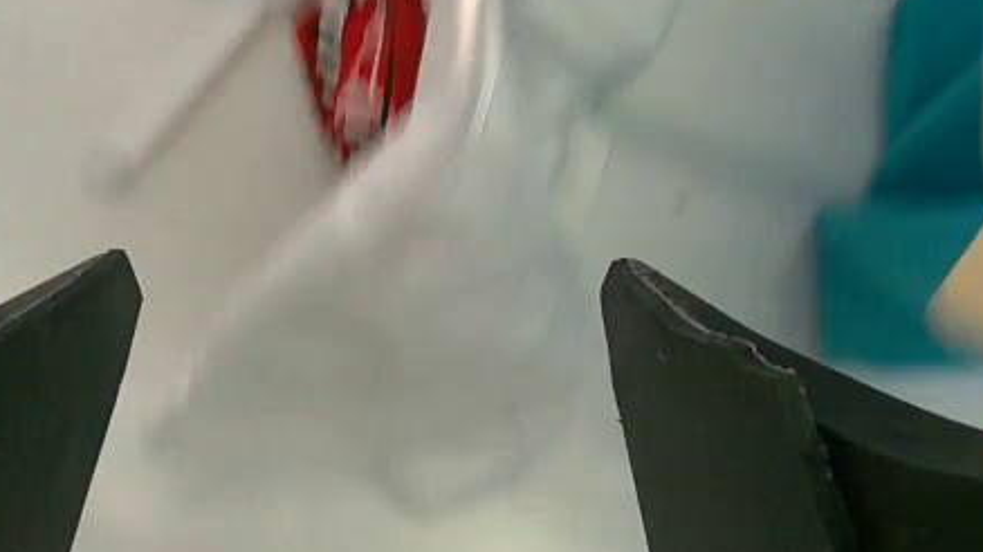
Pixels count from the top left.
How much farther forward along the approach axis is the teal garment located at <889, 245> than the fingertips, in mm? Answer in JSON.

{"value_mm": 163}

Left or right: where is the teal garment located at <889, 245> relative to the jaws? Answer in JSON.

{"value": "right"}

